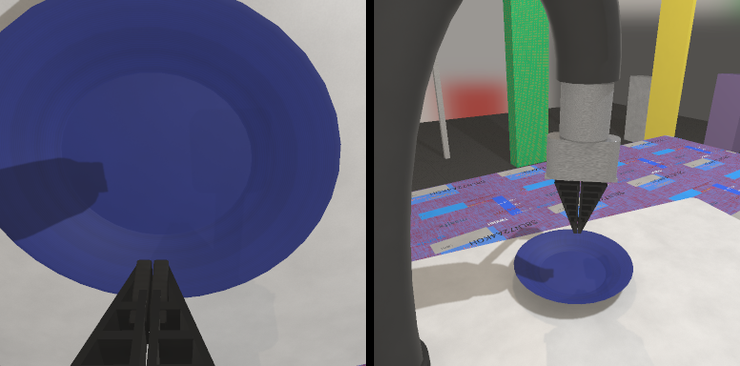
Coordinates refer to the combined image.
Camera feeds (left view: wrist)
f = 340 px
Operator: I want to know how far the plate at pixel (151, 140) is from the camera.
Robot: I'd estimate 7.3 inches.
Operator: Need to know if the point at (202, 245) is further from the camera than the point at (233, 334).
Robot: no
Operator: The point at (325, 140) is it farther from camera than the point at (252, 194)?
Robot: no
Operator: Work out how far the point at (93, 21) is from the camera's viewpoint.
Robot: The depth is 5.4 inches.
